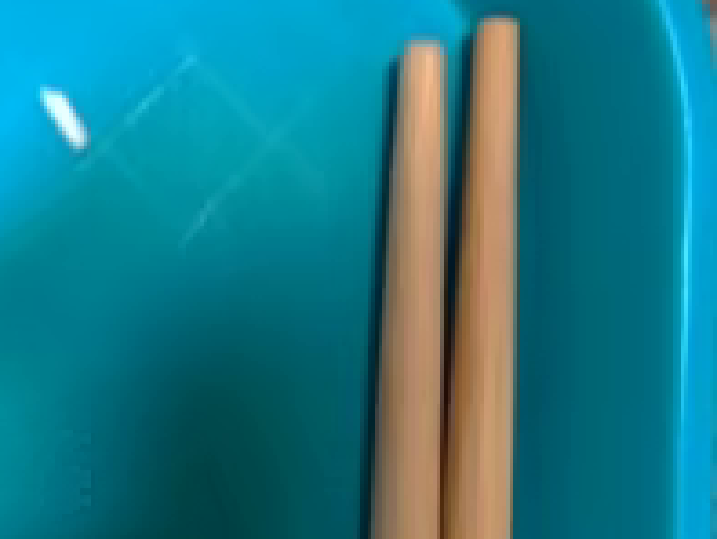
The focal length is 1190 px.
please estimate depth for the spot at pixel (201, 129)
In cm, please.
~12 centimetres
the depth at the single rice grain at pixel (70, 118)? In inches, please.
~4 inches
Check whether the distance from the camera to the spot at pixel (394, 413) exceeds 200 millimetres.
no
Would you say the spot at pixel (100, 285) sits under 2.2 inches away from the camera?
no
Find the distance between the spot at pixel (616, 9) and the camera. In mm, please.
~111 millimetres
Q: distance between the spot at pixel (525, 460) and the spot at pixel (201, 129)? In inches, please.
~2 inches
